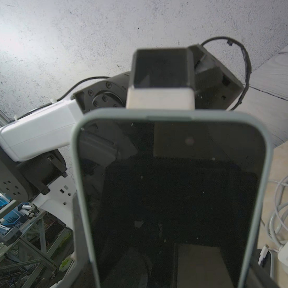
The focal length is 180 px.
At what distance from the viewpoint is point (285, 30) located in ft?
1.509

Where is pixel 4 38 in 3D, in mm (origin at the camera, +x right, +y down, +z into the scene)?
(-409, -293, 611)

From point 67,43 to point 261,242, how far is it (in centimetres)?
70.7

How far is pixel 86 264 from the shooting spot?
0.267 feet

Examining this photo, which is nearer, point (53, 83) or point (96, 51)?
point (96, 51)

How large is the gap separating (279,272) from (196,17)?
593 mm

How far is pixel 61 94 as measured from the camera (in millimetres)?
642

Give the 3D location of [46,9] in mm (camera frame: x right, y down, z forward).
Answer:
(-266, -351, 559)

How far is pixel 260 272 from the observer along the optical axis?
2.62 inches

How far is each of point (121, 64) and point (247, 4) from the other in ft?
1.277

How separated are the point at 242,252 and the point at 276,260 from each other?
0.319 m

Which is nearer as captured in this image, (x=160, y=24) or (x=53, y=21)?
(x=160, y=24)

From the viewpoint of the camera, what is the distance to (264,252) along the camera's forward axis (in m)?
0.289

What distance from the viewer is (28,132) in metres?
0.274

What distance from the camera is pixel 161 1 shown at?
50.0 centimetres

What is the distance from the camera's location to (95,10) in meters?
0.537

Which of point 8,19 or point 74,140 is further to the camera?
point 8,19

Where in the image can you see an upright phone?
[170, 205]
